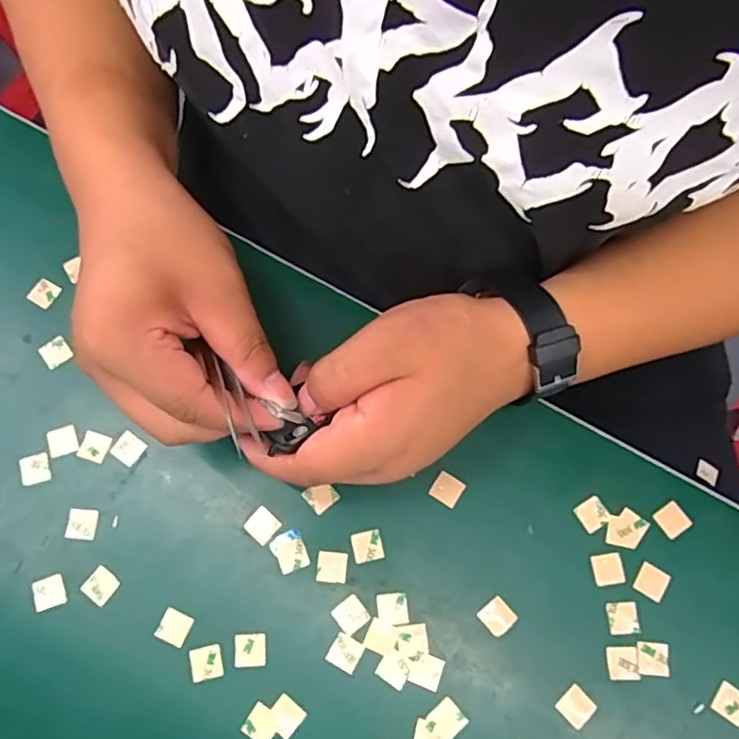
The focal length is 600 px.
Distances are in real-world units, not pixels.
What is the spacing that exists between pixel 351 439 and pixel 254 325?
0.069 metres

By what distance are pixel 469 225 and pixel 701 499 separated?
0.195m

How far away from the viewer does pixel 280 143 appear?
0.287 meters

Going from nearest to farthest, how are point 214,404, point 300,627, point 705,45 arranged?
point 705,45 → point 214,404 → point 300,627

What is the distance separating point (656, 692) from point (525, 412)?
0.507ft

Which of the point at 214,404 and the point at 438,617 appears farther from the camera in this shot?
the point at 438,617

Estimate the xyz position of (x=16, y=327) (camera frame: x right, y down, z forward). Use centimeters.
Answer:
(-20.9, -2.5, 35.5)

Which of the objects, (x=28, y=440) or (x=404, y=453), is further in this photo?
(x=28, y=440)

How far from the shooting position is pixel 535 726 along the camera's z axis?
29.5cm

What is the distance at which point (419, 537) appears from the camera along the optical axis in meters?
0.322

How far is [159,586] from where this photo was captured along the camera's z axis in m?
0.312

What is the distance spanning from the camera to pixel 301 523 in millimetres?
322

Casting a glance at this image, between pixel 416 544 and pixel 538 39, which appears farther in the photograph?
pixel 416 544

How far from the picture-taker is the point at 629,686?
30.0 cm

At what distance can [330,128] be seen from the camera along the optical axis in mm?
272

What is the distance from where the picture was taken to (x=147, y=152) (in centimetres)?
27.2

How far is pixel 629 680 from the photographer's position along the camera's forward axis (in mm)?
301

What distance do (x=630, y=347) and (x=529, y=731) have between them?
0.655 ft

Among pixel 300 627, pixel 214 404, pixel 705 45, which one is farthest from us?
pixel 300 627

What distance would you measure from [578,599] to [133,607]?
0.234 m

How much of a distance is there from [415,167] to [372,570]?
0.666ft

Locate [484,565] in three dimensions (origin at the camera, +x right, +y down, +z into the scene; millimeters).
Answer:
(61, 105, 318)

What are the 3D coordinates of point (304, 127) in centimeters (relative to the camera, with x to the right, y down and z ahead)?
(-2.9, -10.8, 27.4)
